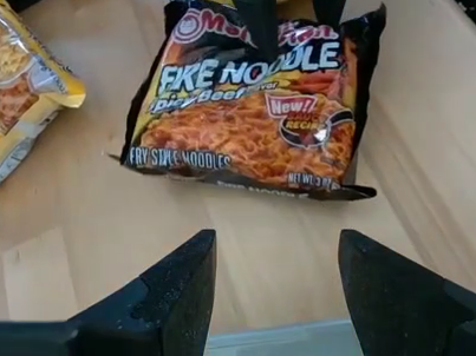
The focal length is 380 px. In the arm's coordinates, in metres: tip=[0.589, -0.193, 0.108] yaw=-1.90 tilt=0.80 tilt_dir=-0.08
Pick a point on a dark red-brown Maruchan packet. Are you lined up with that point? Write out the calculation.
Dark red-brown Maruchan packet: at (255, 110)
Spot straight below the gripper: (310, 290)
Error right in the picture: about -0.019 m
Error up in the picture: about 0.089 m
Picture right, in the arm's axes = (cos(yaw), sin(yaw)) = (cos(-1.90), sin(-1.90)) = (-0.323, -0.946)
Picture up, in the arm's axes = (-sin(yaw), cos(yaw)) = (0.946, -0.323)
Move = error right * picture right + error up * picture up = -0.019 * (-0.323, -0.946) + 0.089 * (0.946, -0.323) = (0.090, -0.011) m
Target = tip + move = (0.589, -0.193) + (0.090, -0.011) = (0.679, -0.204) m
Length of the move = sqrt(0.090^2 + (-0.011)^2) = 0.091 m
Lined up (within 0.02 m)? 0.091 >= 0.02, so no
